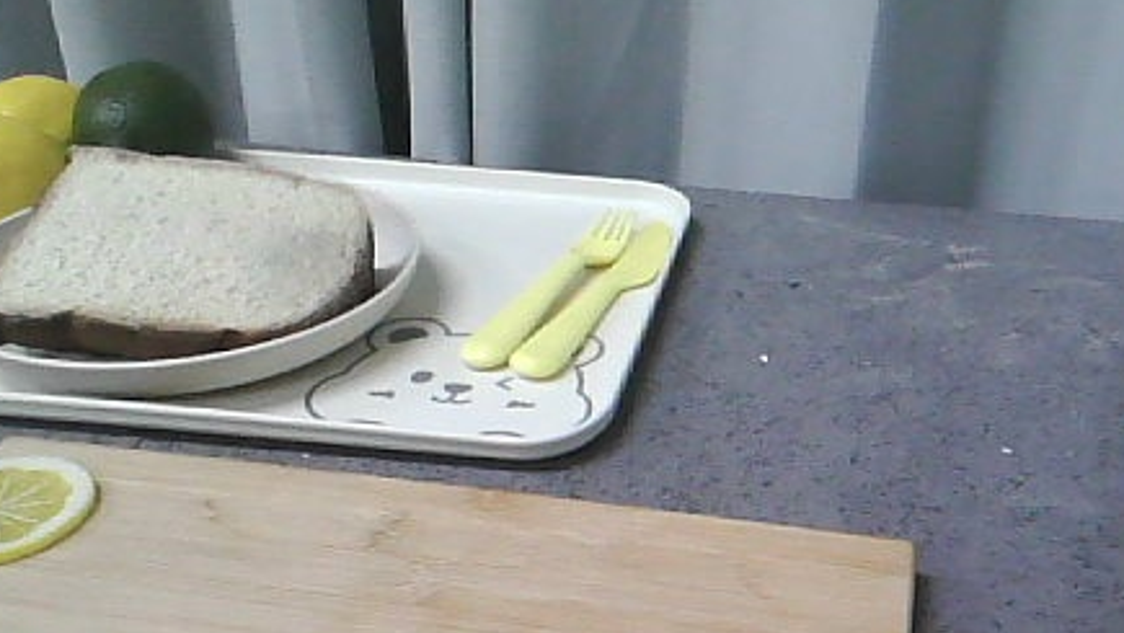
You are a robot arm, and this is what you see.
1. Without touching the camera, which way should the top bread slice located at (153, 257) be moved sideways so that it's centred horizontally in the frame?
right
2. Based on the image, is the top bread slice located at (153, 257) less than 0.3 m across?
yep
